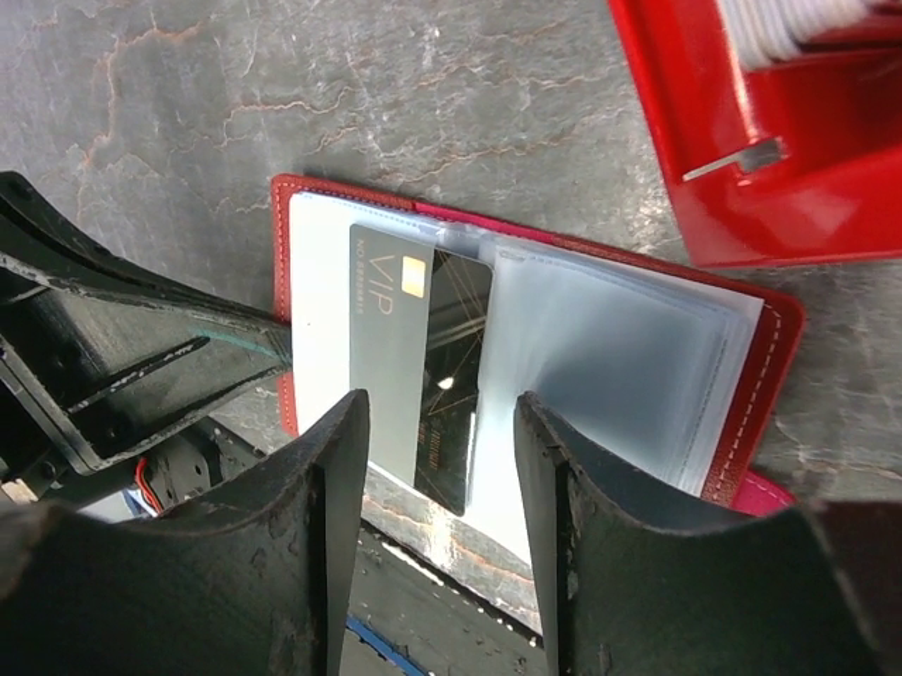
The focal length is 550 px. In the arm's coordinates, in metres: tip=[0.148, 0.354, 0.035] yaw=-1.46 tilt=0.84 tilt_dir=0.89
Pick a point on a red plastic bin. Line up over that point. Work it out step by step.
Red plastic bin: pixel (789, 211)
Where the gripper would land: (472, 387)
Offset right in the picture ≈ 0.077 m
Offset up in the picture ≈ 0.058 m
Picture right, in the arm's axes = (cos(yaw), sin(yaw)) = (cos(-1.46), sin(-1.46)) = (0.111, -0.994)
Picture up, in the arm's axes = (-sin(yaw), cos(yaw)) = (0.994, 0.111)
Move = offset right · picture right + offset up · picture up = 0.077 · (0.111, -0.994) + 0.058 · (0.994, 0.111) = (0.066, -0.070) m
Target = tip + move = (0.148, 0.354) + (0.066, -0.070) = (0.214, 0.284) m
Length of the move = √(0.066² + (-0.070)²) = 0.096 m
Lined up before the move (within 0.02 m)? 0.096 ≥ 0.02, so no
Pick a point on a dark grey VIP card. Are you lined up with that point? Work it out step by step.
Dark grey VIP card: pixel (416, 340)
Where the gripper would land: (472, 387)
Offset right in the picture ≈ -0.019 m
Offset up in the picture ≈ 0.011 m
Picture right, in the arm's axes = (cos(yaw), sin(yaw)) = (cos(-1.46), sin(-1.46)) = (0.111, -0.994)
Picture up, in the arm's axes = (-sin(yaw), cos(yaw)) = (0.994, 0.111)
Move = offset right · picture right + offset up · picture up = -0.019 · (0.111, -0.994) + 0.011 · (0.994, 0.111) = (0.009, 0.020) m
Target = tip + move = (0.148, 0.354) + (0.009, 0.020) = (0.157, 0.374) m
Length of the move = √(0.009² + 0.020²) = 0.022 m
Lined up (within 0.02 m)? 0.022 ≥ 0.02, so no
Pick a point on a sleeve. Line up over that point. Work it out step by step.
Sleeve: pixel (620, 354)
Where the gripper would land: (472, 387)
Offset right in the picture ≈ 0.042 m
Offset up in the picture ≈ 0.018 m
Picture right, in the arm's axes = (cos(yaw), sin(yaw)) = (cos(-1.46), sin(-1.46)) = (0.111, -0.994)
Picture up, in the arm's axes = (-sin(yaw), cos(yaw)) = (0.994, 0.111)
Move = offset right · picture right + offset up · picture up = 0.042 · (0.111, -0.994) + 0.018 · (0.994, 0.111) = (0.023, -0.040) m
Target = tip + move = (0.148, 0.354) + (0.023, -0.040) = (0.171, 0.314) m
Length of the move = √(0.023² + (-0.040)²) = 0.046 m
Lined up before the move (within 0.02 m)? 0.046 ≥ 0.02, so no
